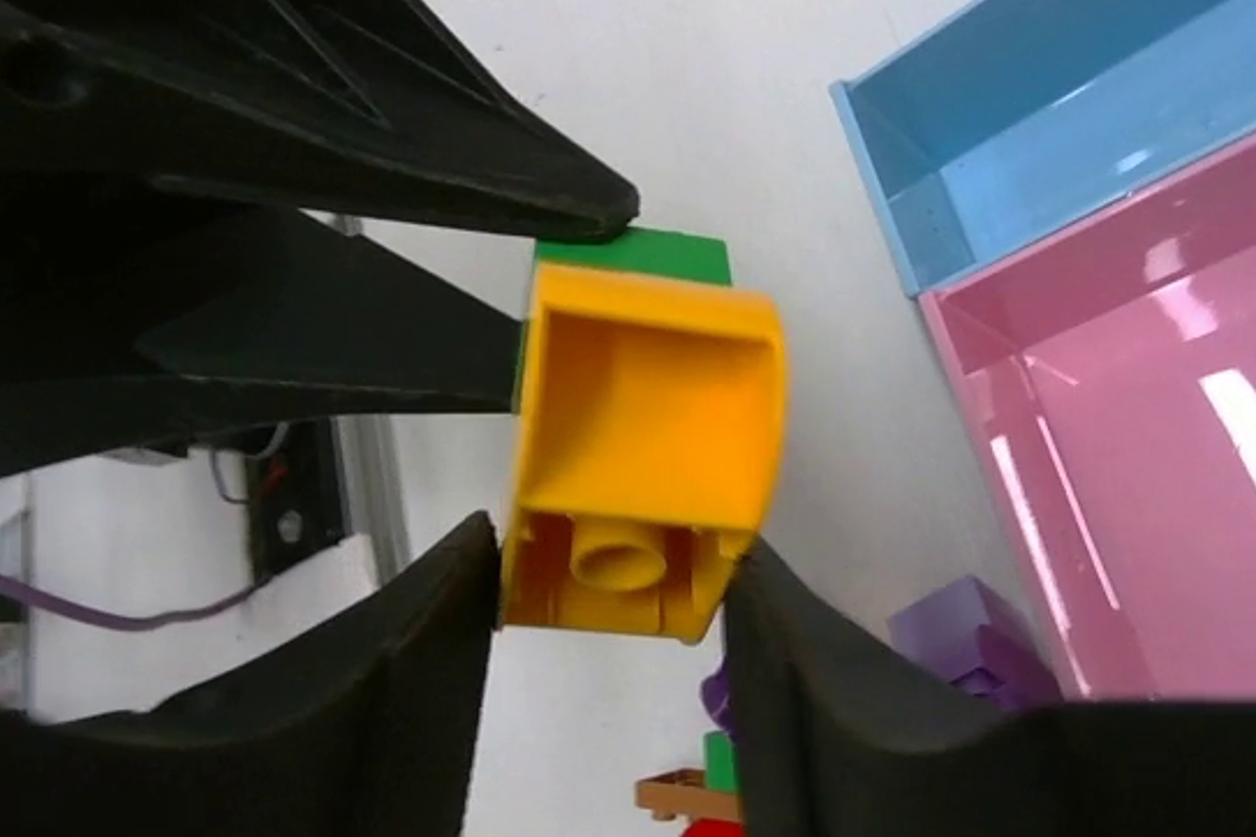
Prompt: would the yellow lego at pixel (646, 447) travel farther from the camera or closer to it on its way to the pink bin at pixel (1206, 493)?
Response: farther

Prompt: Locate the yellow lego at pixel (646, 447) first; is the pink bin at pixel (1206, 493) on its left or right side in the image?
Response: right

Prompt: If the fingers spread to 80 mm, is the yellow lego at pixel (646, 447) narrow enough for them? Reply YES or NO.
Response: YES

